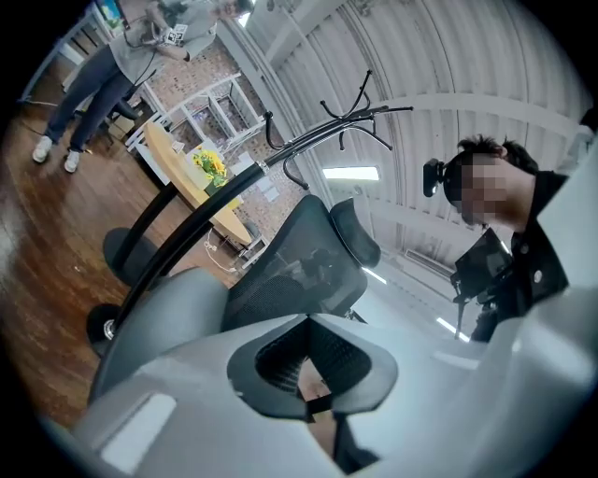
what depth is the spot at column 399, row 233 at
(Unit: feet) Number only. 8.3
Please determine whether the coat stand at column 190, row 228 is closer to the camera than the spot at column 281, row 115. Yes
Depth of the spot at column 229, row 282 from the viewer? (Unit: feet) Number only. 6.0
